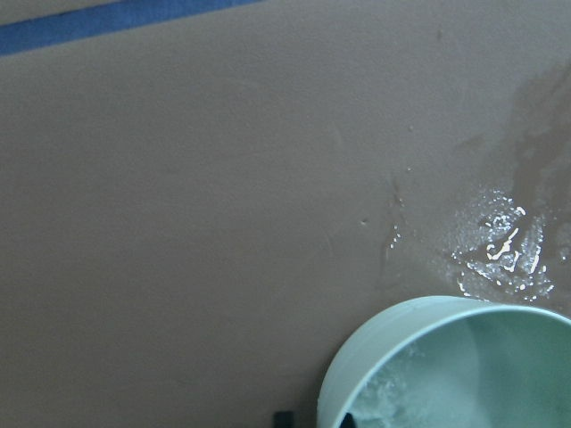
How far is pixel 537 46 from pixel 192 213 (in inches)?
6.13

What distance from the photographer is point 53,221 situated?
0.15 meters

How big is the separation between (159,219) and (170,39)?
6.5 centimetres

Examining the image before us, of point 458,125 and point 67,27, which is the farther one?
point 458,125

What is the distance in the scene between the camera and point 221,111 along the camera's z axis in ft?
0.50

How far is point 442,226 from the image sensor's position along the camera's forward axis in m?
0.17

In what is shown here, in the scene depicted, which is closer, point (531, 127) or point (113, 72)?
point (113, 72)

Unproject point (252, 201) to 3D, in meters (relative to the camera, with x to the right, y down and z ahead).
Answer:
(-0.013, -0.006, 0.160)

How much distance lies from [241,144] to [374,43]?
64 millimetres

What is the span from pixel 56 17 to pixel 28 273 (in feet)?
0.30

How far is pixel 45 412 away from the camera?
0.518ft

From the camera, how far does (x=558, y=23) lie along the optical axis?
0.558ft

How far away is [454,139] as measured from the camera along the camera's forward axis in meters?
0.17

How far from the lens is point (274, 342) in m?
0.17

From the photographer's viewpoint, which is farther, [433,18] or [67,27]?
[433,18]

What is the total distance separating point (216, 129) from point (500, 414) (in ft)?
0.56

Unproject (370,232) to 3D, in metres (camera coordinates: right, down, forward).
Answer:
(0.035, 0.006, 0.169)

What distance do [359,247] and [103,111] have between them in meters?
0.11

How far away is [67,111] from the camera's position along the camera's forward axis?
0.14 m

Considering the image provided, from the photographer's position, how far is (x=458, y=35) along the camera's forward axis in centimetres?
16.4

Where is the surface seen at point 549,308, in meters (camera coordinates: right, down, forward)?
(0.120, 0.042, 0.188)
